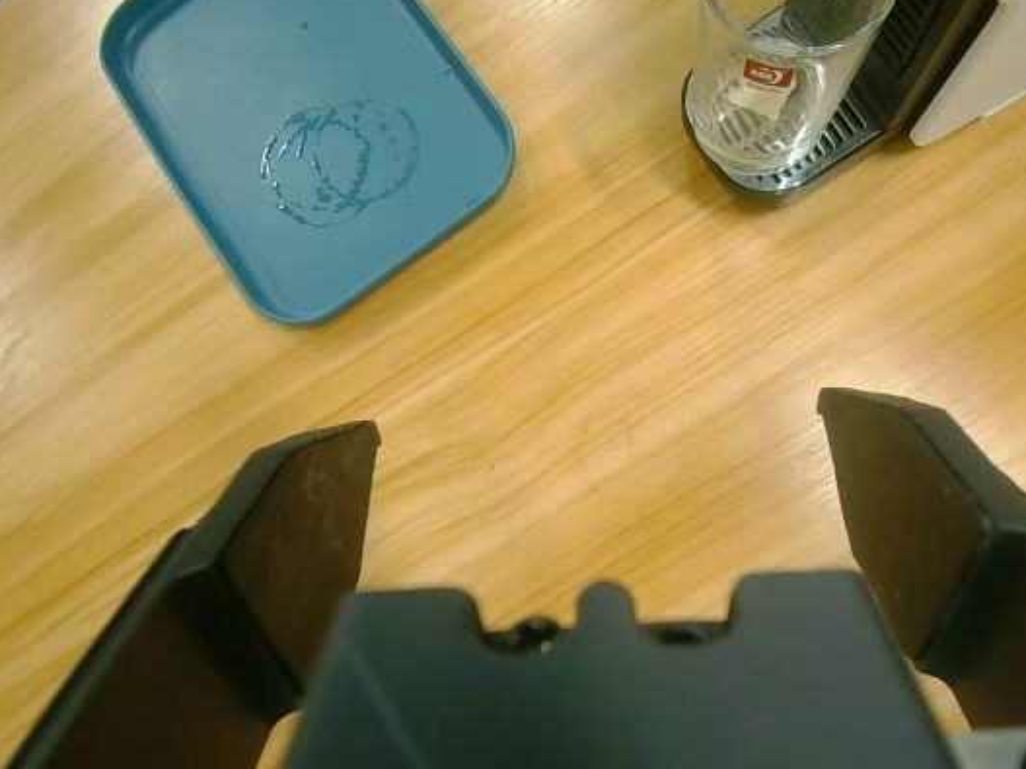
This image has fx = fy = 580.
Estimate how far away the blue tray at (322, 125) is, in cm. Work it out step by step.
Physical size ≈ 17.1 cm
Edges: (179, 191), (429, 15)
Apparent size = √((429 − 179)² + (191 − 15)²) = 306 px
Distance from the camera = focal length × physical size / apparent size = 580 × 17.1 / 306 = 32.4 cm
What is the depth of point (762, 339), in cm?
30.1
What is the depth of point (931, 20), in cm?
21.6
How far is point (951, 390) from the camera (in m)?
0.293
